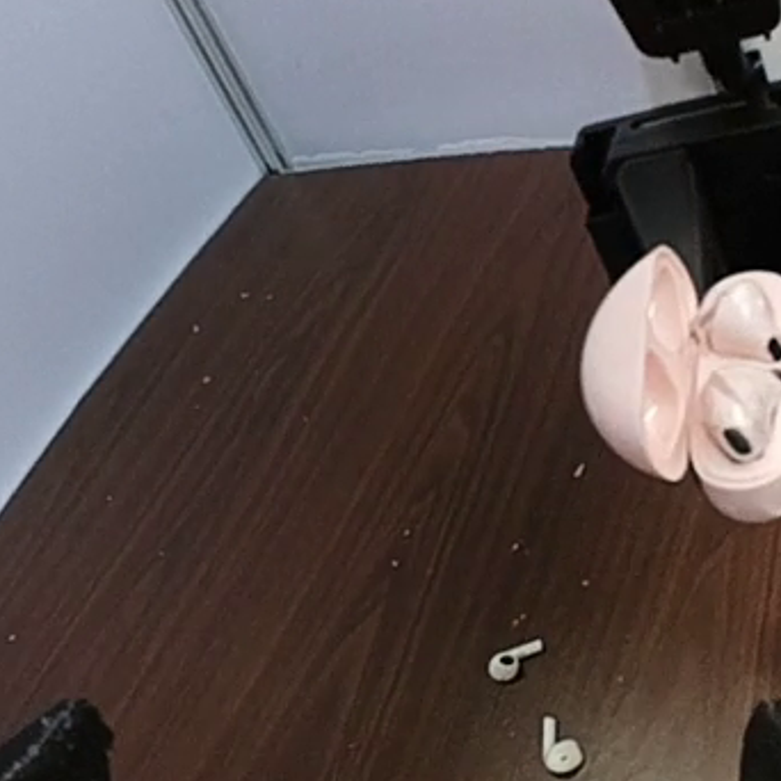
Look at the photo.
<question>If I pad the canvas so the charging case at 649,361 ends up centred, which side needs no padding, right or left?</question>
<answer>left</answer>
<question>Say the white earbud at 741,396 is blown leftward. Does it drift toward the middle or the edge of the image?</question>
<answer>the middle</answer>
